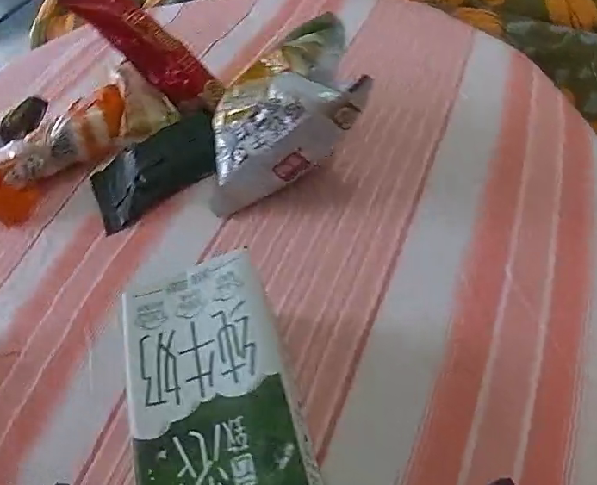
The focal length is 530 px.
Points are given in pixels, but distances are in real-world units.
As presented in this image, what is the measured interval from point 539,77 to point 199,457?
11.99 inches

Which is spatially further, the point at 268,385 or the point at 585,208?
the point at 585,208

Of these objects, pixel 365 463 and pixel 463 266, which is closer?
pixel 365 463

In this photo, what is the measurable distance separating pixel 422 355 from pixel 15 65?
54.1cm

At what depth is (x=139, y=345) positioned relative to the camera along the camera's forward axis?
0.157 meters

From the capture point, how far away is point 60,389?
7.90 inches

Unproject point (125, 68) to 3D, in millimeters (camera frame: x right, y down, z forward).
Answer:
(-113, -122, 333)

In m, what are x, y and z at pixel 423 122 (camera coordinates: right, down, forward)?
(0.068, -0.068, 0.284)

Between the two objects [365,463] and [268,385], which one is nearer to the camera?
[268,385]

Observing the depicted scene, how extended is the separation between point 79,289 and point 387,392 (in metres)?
0.153

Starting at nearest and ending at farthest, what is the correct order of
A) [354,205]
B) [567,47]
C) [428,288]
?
[428,288] → [354,205] → [567,47]

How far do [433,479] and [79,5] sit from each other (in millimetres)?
310

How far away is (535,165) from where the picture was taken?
24.7 centimetres

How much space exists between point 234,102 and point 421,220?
0.105m

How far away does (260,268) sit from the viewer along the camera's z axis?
22.7cm

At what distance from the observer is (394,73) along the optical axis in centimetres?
32.7

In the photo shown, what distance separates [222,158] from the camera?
252 millimetres

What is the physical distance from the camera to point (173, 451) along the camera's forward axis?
0.127 metres

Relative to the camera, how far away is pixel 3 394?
0.669ft

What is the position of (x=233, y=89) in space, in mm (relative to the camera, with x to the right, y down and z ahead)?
(-33, -80, 265)

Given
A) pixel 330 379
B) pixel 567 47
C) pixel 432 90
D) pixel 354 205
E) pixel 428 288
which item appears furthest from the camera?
pixel 567 47

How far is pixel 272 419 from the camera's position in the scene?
128mm

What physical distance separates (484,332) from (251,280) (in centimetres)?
8.8
